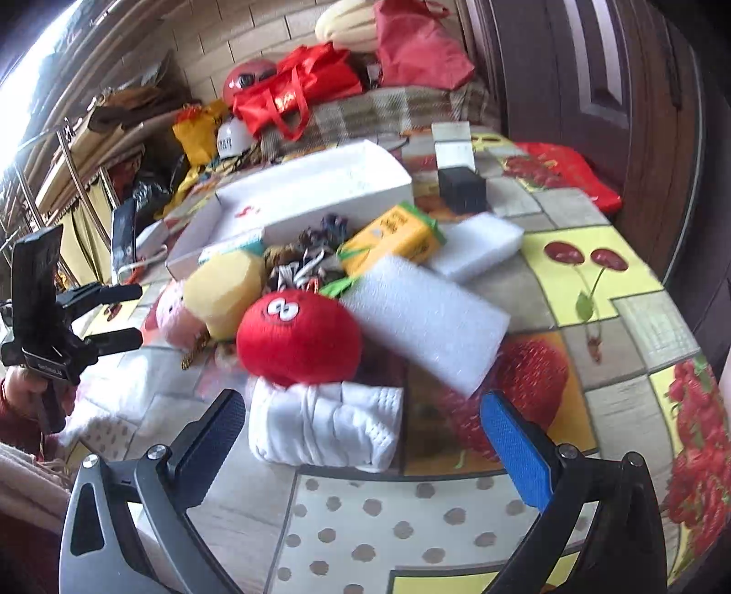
Q: Does the gap between the lens and the spot at pixel (368, 244) exceed 10 inches? (yes/no)
A: No.
Q: Report the depth value at the spot at pixel (241, 470). Answer in inches. Reply in plain English.
A: I'd estimate 5.3 inches.
Q: I'd like the distance from the camera to the spot at pixel (437, 258). Answer in inches. Reply in plain English.
A: Somewhere near 7.7 inches.
